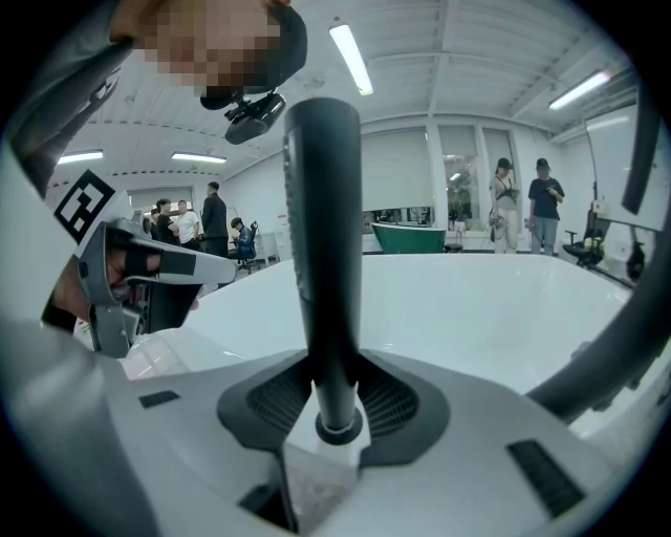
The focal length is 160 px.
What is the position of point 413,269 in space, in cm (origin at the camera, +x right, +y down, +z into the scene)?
(26.2, -0.3, 51.6)

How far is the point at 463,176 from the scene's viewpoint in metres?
2.246

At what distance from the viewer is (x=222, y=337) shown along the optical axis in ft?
0.922

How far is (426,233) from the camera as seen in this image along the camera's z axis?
2186 mm

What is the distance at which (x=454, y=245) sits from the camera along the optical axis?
231.8 centimetres

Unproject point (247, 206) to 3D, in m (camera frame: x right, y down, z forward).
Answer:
(-2.447, -1.742, 3.805)

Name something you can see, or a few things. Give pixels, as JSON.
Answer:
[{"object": "white tub", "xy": [473, 305]}]

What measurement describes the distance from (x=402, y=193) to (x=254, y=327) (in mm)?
3288

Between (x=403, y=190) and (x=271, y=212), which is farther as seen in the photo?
(x=271, y=212)

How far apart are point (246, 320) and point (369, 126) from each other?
147.03 inches

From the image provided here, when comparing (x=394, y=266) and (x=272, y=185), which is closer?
(x=394, y=266)

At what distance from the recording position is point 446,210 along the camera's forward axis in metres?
2.515

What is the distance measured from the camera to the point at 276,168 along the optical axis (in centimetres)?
321.4

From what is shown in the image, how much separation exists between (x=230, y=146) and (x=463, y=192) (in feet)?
15.388

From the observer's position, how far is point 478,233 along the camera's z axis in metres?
2.416

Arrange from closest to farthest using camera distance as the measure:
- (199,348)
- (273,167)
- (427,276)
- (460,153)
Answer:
(199,348) → (427,276) → (460,153) → (273,167)

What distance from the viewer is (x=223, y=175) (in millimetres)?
3542

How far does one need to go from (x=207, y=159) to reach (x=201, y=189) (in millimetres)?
1591
